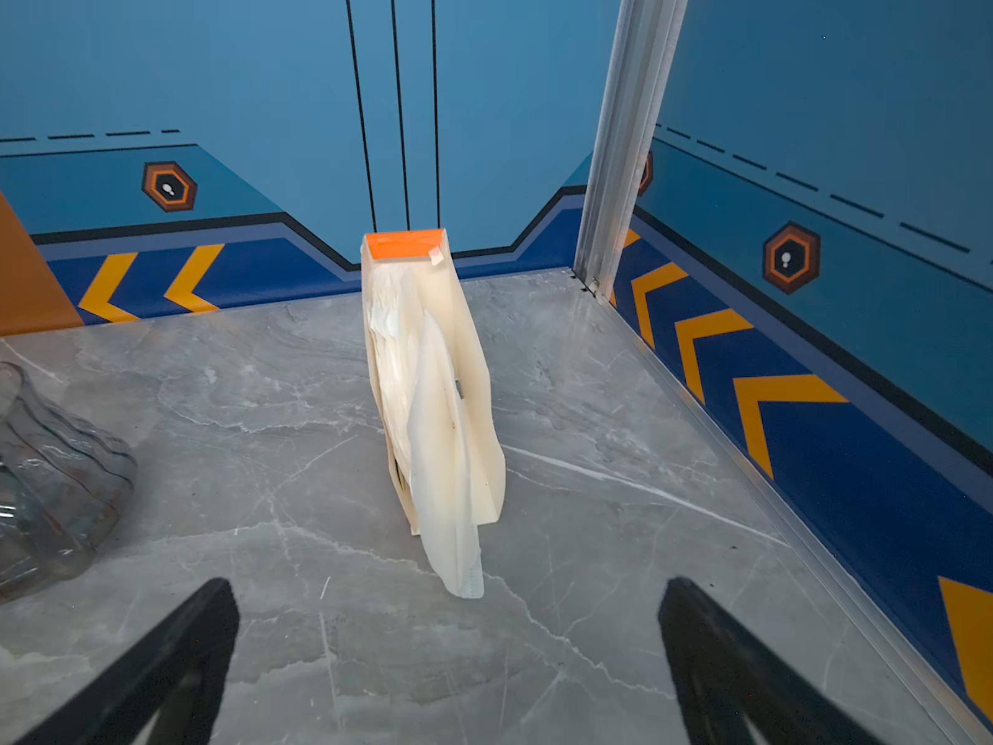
From the end effector fingertips to the grey pitcher at (x=3, y=485) it is 22.9 cm.
